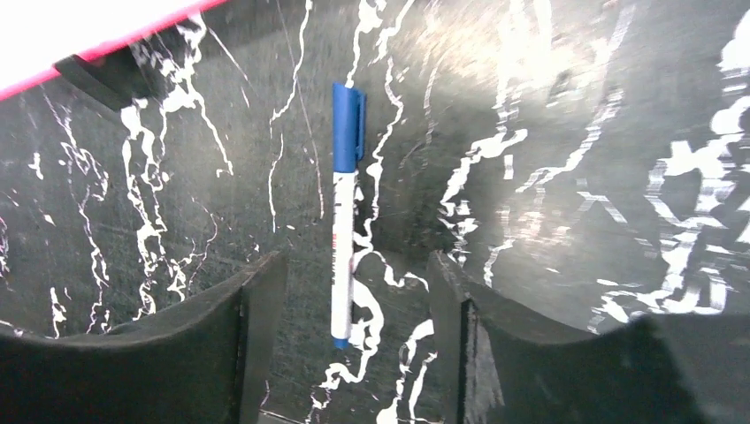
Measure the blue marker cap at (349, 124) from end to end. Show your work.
Actual size ≈ 3.9 cm
Opposite edges: (349, 88), (349, 172)
Size in pixels = 172 − 88 = 84 px
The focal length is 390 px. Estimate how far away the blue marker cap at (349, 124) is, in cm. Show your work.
Distance from the camera = focal length × actual size / size in pixels = 390 × 3.9 / 84 = 18.1 cm
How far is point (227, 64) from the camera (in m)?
0.192
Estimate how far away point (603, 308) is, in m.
0.187
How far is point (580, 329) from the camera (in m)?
0.069
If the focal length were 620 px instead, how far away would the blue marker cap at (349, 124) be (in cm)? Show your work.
Distance from the camera = focal length × actual size / size in pixels = 620 × 3.9 / 84 = 28.8 cm
